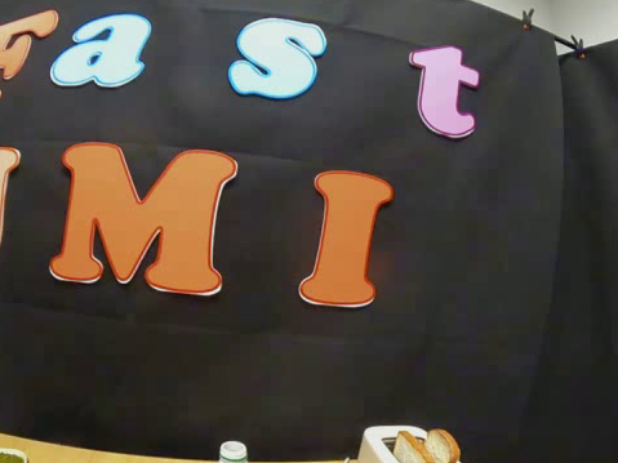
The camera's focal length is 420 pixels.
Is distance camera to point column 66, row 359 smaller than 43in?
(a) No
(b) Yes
(b) Yes
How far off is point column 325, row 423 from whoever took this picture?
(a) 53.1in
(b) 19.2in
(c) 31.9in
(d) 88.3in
(c) 31.9in
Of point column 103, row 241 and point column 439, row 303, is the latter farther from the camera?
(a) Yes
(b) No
(a) Yes
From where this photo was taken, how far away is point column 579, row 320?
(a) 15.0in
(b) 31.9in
(b) 31.9in
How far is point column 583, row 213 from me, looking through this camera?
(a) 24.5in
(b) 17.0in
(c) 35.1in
(c) 35.1in
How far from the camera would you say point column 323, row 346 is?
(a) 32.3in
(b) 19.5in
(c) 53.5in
(a) 32.3in
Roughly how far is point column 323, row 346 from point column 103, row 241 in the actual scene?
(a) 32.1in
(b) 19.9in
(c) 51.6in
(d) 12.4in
(b) 19.9in
